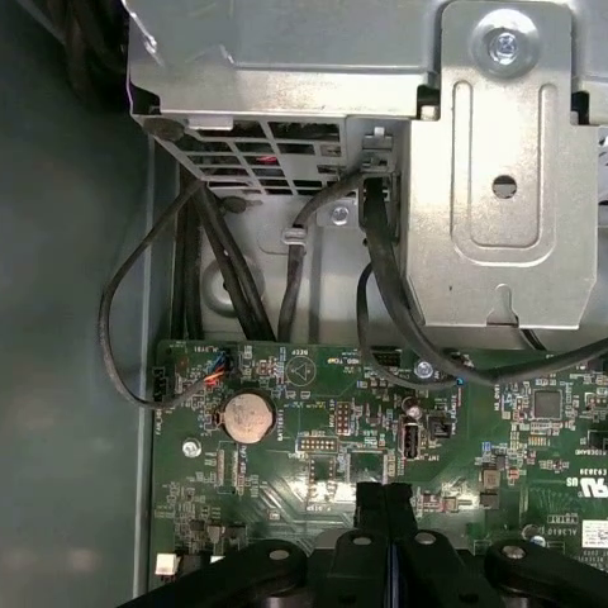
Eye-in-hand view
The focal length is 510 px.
Farther one, the coin battery at <248, 413> or the grey drive bracket at <497, 191>?
A) the grey drive bracket B) the coin battery

B

teleop here, will the coin battery at <248, 413> fit between the pads at 9 mm open?
A) Yes B) No

B

what is distance between the coin battery at <248, 413> and the grey drive bracket at <497, 191>
A) 237 mm B) 802 mm C) 436 mm D) 129 mm

D

